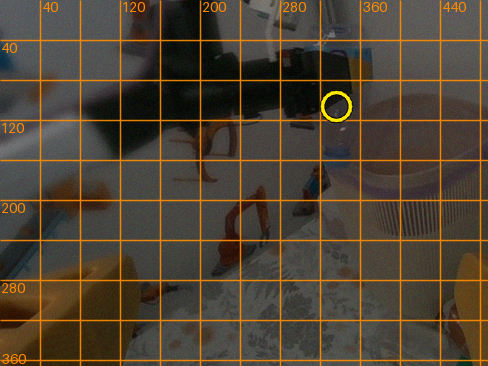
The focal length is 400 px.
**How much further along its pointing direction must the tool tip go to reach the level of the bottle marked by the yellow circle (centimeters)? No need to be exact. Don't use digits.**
Thirty-one centimetres.

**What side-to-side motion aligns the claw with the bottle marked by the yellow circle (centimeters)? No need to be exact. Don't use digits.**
Four centimetres to the right.

